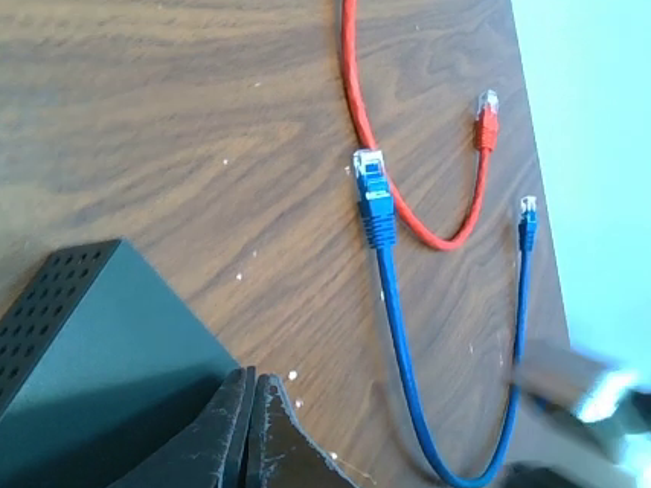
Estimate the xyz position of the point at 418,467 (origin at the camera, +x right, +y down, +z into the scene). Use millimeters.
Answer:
(47, 112, 294)

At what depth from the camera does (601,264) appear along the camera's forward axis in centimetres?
64.4

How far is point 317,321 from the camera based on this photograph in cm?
23.0

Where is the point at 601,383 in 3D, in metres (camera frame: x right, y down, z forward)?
(0.098, 0.050, 0.214)

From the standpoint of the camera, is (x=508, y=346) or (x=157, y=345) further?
(x=508, y=346)

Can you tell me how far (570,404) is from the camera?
219 millimetres

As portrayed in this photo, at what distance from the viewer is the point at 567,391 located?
22.0cm

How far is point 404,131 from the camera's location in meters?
0.321

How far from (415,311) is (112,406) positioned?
0.213 m

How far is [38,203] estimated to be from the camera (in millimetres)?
135

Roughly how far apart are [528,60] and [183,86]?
0.505 metres

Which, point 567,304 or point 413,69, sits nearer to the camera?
point 413,69

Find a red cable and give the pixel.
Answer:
(355, 102)

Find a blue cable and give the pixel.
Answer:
[400,343]

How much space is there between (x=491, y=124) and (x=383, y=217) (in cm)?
19.4

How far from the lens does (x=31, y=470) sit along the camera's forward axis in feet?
0.329

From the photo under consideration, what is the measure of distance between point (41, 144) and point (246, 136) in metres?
0.079

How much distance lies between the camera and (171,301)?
13.5 cm

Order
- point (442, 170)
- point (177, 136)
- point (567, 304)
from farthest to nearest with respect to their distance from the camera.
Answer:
1. point (567, 304)
2. point (442, 170)
3. point (177, 136)
